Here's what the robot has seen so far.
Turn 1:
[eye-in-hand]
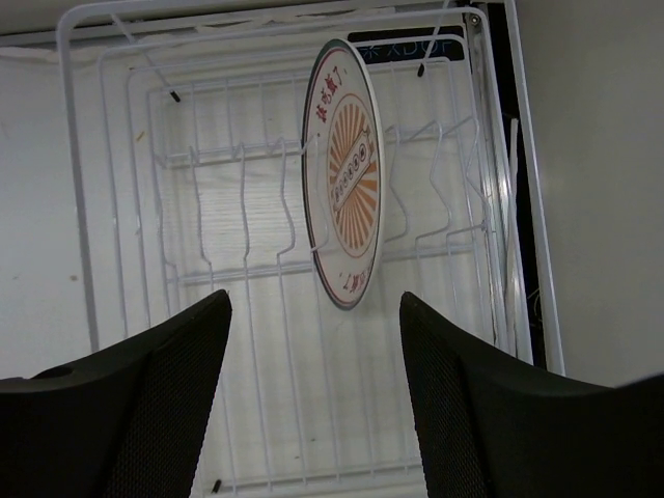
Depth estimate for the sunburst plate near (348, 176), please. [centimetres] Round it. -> 29 cm.
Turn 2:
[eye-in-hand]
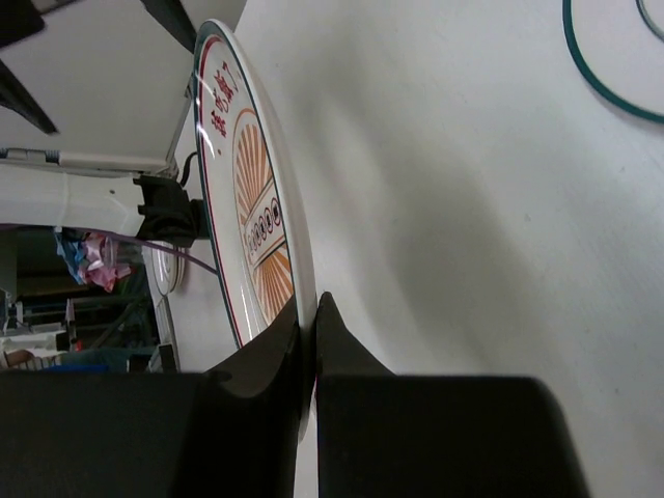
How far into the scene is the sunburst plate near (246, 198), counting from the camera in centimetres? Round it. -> 20 cm.
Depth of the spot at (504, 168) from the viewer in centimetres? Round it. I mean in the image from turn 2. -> 29 cm.
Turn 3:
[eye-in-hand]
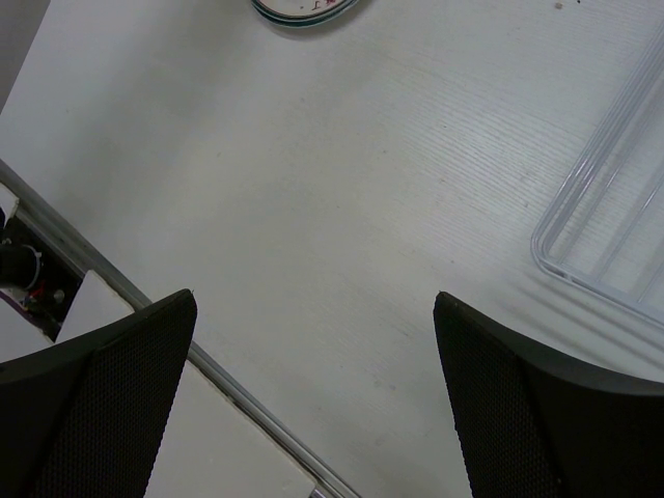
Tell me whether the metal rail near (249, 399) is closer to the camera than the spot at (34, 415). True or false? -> False.
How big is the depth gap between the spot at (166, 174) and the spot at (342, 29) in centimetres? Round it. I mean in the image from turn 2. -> 48 cm.
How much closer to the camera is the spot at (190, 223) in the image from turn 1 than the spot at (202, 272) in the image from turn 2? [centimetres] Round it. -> 38 cm.
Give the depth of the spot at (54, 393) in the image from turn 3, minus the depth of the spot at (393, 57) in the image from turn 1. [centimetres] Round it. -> -31 cm.
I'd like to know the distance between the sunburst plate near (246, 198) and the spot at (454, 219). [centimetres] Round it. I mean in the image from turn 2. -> 18 cm.
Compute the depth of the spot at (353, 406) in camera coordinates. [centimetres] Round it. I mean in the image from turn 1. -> 38 cm.
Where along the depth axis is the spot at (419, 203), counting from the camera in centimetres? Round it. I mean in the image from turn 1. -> 38 cm.
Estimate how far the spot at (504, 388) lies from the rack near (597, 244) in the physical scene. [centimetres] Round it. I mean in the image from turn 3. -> 31 cm.
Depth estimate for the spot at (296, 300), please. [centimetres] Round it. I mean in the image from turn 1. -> 38 cm.
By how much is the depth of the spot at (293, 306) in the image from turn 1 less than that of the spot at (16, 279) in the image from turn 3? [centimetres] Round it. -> 17 cm.
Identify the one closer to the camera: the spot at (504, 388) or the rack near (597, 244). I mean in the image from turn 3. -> The spot at (504, 388).
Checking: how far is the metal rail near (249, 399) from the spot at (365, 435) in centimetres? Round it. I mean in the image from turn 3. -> 14 cm.
